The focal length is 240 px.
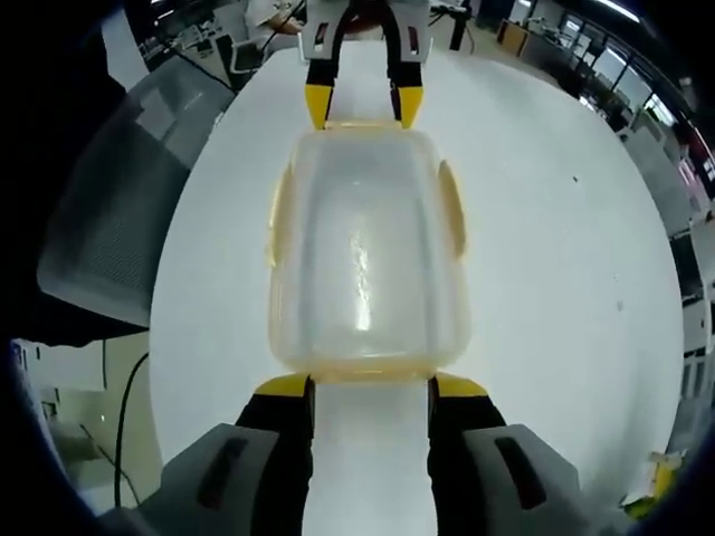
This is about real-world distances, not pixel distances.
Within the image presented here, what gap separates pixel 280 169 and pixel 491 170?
25.1 centimetres

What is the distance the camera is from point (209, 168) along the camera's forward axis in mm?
249

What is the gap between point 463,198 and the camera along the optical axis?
0.228m

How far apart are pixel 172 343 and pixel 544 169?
1.722 feet

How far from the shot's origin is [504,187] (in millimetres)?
236

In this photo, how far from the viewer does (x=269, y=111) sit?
284 millimetres

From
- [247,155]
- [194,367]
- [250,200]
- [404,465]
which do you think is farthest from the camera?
[247,155]

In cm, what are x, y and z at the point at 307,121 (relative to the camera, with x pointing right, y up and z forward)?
(-8.0, 20.6, 27.0)

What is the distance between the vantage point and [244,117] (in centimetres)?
28.3

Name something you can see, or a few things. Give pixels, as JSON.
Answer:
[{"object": "grey chair", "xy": [123, 201]}, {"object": "side latches", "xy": [450, 207]}, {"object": "container", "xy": [363, 257]}]

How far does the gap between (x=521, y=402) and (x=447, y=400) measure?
0.156 metres

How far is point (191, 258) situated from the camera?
0.208 m

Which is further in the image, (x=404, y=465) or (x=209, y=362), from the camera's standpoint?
(x=209, y=362)

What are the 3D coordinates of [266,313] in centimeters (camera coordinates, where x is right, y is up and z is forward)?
(-8.7, -3.6, 19.1)

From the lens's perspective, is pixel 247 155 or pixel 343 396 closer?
pixel 343 396

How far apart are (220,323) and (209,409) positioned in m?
0.088

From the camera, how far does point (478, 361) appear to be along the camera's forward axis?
0.583 ft

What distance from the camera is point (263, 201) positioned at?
22.7cm
